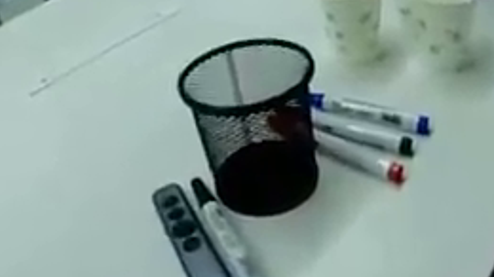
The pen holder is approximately 71 mm in width.
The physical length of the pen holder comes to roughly 127 mm.
